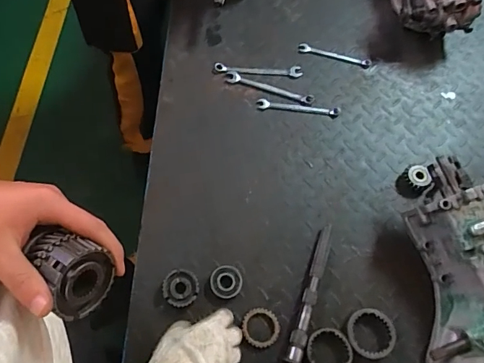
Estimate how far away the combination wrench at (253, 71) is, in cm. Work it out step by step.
Edges: (212, 69), (302, 73)
Real span parallel to the image plane ≈ 18.1 cm
Span in the image = sqrt((302 - 212)^2 + (73 - 69)^2) = 90 px
Focal length ≈ 420 px
Distance = focal length * real span / span in the image = 420 * 18.1 / 90 = 84.5 cm
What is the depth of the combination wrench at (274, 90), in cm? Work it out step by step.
Edges: (225, 76), (312, 101)
Real span parallel to the image plane ≈ 17.9 cm
Span in the image = sqrt((312 - 225)^2 + (101 - 76)^2) = 91 px
Distance = focal length * real span / span in the image = 420 * 17.9 / 91 = 82.6 cm
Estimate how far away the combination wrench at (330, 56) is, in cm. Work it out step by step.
Edges: (297, 47), (372, 65)
Real span parallel to the image plane ≈ 15.7 cm
Span in the image = sqrt((372 - 297)^2 + (65 - 47)^2) = 77 px
Distance = focal length * real span / span in the image = 420 * 15.7 / 77 = 85.6 cm
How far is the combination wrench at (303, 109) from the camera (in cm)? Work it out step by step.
Edges: (256, 104), (338, 115)
Real span parallel to the image plane ≈ 16.2 cm
Span in the image = sqrt((338 - 256)^2 + (115 - 104)^2) = 83 px
Distance = focal length * real span / span in the image = 420 * 16.2 / 83 = 82.0 cm
